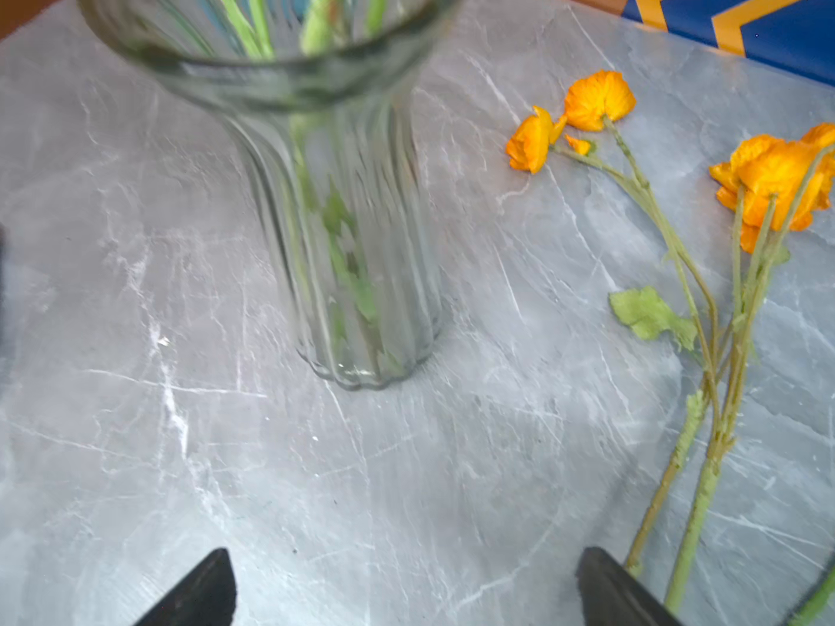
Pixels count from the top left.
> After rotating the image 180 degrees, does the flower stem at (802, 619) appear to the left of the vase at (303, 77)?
Yes
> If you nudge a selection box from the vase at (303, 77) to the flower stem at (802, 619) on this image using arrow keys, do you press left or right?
Right
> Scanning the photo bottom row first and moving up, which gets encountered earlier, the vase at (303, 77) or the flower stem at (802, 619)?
The flower stem
